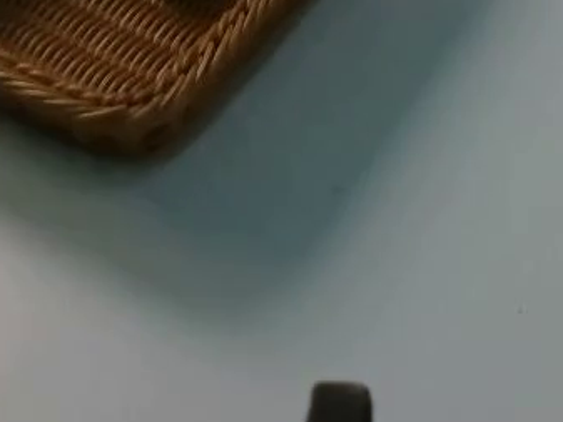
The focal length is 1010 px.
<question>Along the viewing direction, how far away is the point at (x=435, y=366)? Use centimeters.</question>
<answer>approx. 43.6 centimeters</answer>
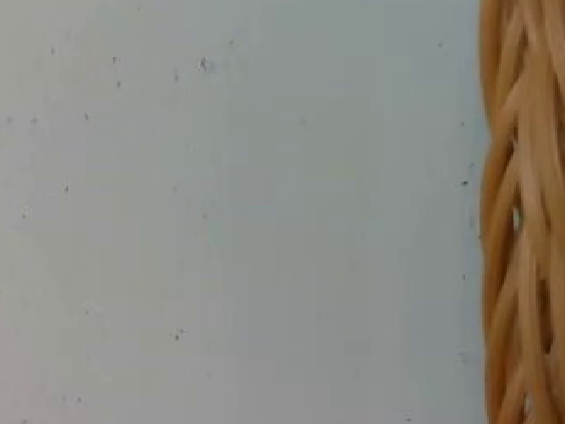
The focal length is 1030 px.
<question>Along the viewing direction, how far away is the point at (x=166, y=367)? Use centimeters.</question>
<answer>approx. 24.4 centimeters</answer>
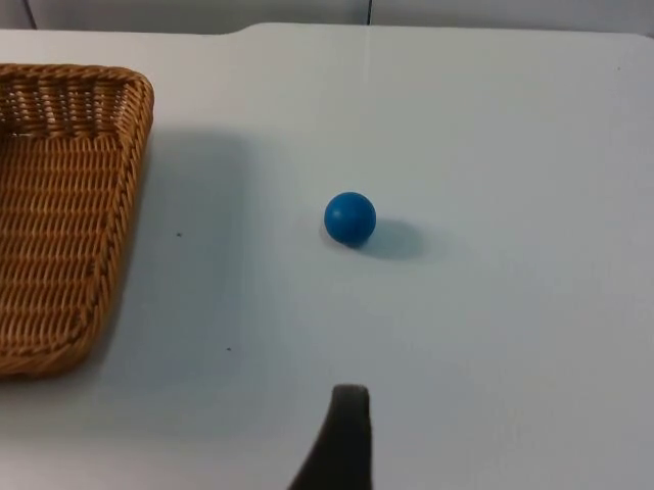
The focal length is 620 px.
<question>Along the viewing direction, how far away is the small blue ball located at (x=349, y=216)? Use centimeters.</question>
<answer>approx. 49.8 centimeters</answer>
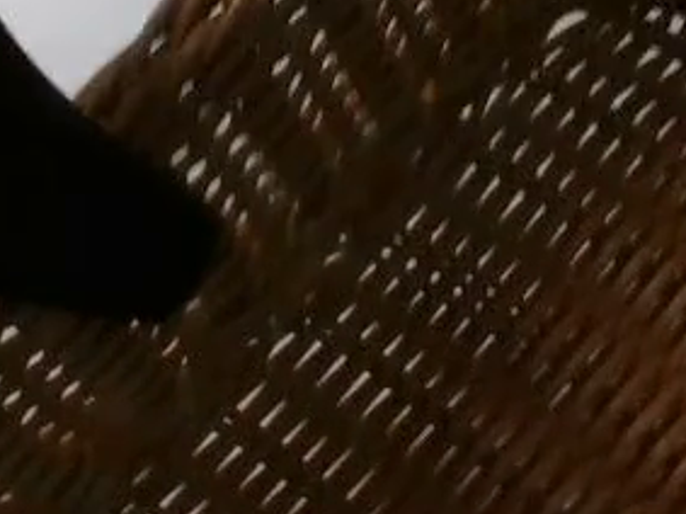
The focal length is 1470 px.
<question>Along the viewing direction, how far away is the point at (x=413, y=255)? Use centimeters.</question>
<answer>approx. 32.6 centimeters</answer>
